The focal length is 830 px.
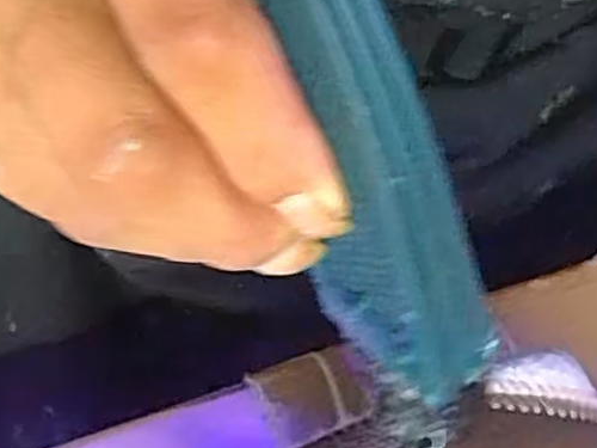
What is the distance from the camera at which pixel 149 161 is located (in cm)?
14.0

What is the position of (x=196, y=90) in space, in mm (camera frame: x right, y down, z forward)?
(-17, -22, 140)

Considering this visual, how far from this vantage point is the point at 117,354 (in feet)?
1.455

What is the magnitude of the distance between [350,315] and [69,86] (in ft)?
0.270

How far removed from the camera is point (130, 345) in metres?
0.447

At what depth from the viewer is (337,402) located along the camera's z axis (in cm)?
30.0

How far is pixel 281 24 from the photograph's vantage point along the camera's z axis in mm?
144

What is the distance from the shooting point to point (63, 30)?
0.141 m

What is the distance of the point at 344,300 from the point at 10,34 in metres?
0.088

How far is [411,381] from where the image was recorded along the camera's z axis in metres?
0.184

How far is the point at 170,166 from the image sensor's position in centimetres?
14.3

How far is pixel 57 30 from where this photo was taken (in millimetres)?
141

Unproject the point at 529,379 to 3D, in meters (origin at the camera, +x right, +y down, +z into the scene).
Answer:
(0.058, 0.039, 0.205)

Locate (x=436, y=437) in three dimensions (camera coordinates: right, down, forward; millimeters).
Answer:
(31, 49, 186)
